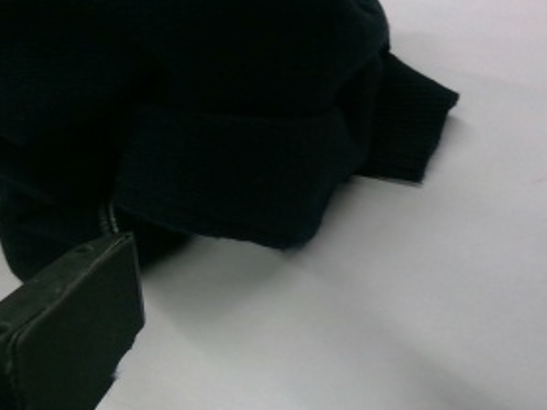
Estimate the true distance between the spot at (72, 20) and the spot at (84, 374). Use inches.
Answer:
around 4.4 in
From this vantage point, how far off is the spot at (201, 228), in inches?
Answer:
around 6.2 in
distance the spot at (201, 228) and the spot at (374, 28)
Use inches.
Answer:
around 4.0 in
I'd like the distance from the camera to the spot at (374, 28). Use inches.
Answer:
around 6.4 in
How far from the camera would you say the spot at (203, 208) is, in inches?
Answer:
around 6.2 in
How far is the spot at (255, 67) from me, looking through this camera, in inches?
Answer:
around 5.8 in
For this photo, is the spot at (84, 374) or the spot at (72, 20) closer to the camera?
Answer:
the spot at (84, 374)
Guess how far the spot at (131, 319) is from the lens. Use inches.
Answer:
around 3.5 in
